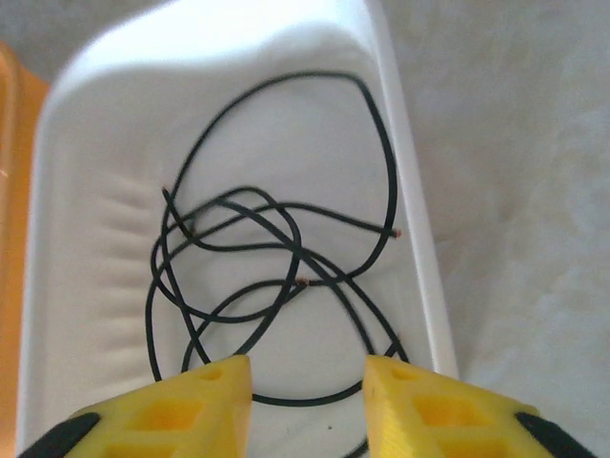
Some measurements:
Q: The white tray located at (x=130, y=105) relative to the end effector axis, up/down, as seen from the wrist camera? (Unit: mm)
A: 47 mm up
Q: The orange bin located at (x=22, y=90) relative to the end effector axis, up/down, as seen from the wrist camera? (Unit: mm)
A: 56 mm up
Q: Estimate the left/right move needed to align the gripper with the white tray. (Unit: mm)
A: 94 mm left
